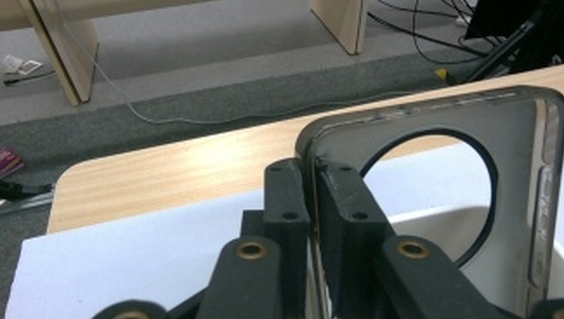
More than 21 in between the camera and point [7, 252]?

Yes

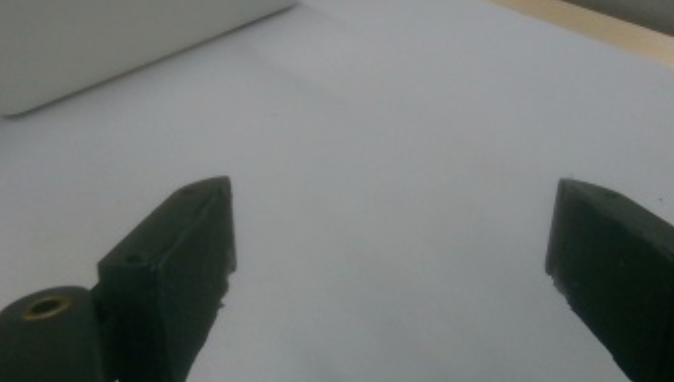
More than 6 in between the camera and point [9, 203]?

Yes

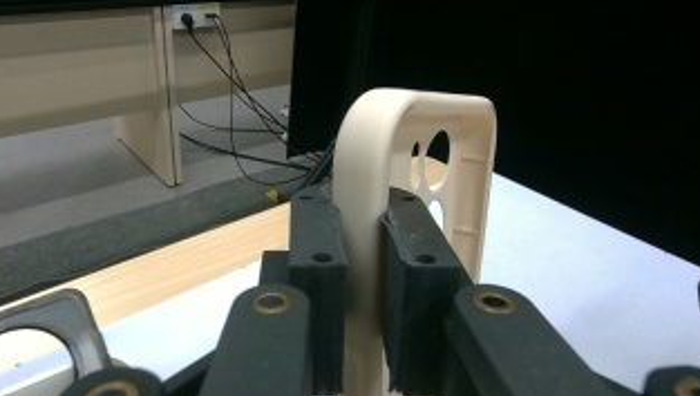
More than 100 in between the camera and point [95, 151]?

No

